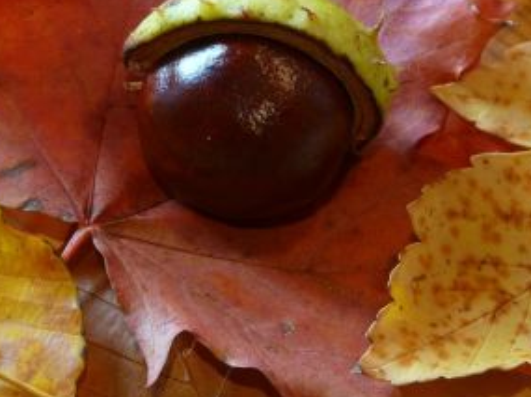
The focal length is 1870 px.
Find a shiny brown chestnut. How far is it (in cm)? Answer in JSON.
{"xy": [254, 95], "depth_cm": 28.2}
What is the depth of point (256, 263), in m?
0.290
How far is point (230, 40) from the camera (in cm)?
28.5
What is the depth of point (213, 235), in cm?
29.2
